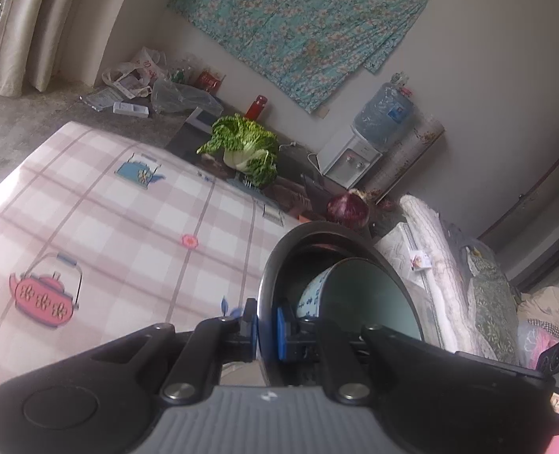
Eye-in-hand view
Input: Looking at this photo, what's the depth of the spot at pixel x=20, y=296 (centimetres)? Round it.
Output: 18 centimetres
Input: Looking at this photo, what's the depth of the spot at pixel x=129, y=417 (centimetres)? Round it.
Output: 4 centimetres
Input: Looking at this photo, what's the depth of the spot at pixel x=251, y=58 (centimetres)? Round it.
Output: 165 centimetres
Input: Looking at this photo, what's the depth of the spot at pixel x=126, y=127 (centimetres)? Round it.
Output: 115 centimetres
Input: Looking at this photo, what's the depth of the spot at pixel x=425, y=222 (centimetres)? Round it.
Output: 77 centimetres
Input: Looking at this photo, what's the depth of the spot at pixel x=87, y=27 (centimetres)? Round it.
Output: 97 centimetres
